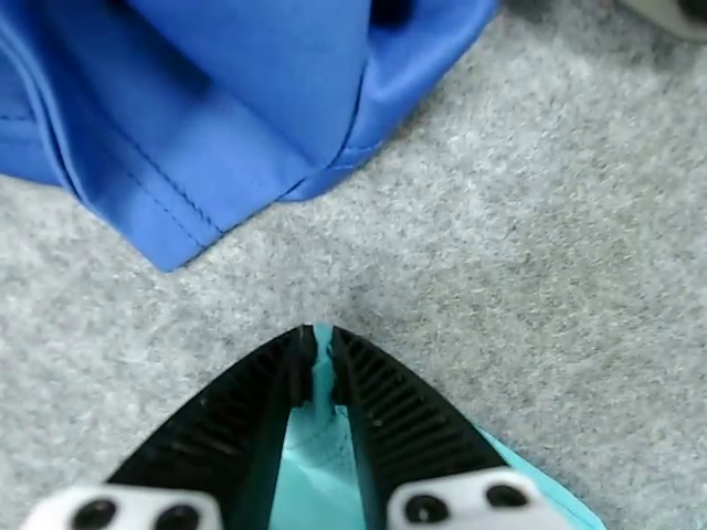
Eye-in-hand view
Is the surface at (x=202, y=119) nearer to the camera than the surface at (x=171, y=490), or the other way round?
surface at (x=171, y=490)
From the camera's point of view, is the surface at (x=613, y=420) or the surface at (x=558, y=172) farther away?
surface at (x=613, y=420)
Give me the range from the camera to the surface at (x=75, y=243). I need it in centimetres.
13.4
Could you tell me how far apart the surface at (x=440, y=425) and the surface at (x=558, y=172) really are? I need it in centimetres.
7.7
